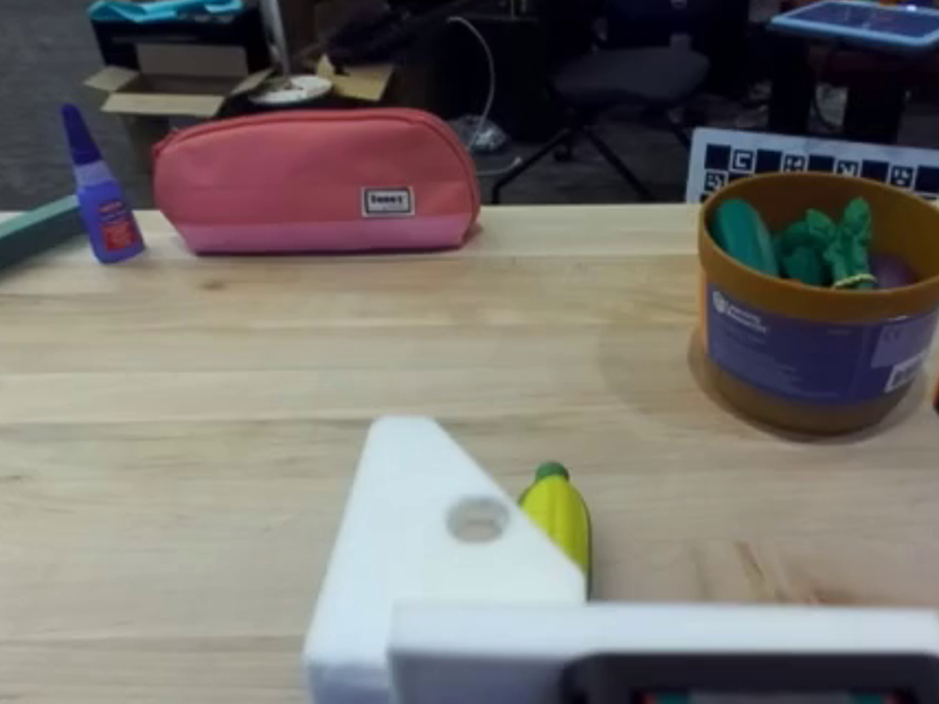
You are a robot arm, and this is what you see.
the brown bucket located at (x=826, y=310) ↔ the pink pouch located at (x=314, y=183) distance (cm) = 39.9
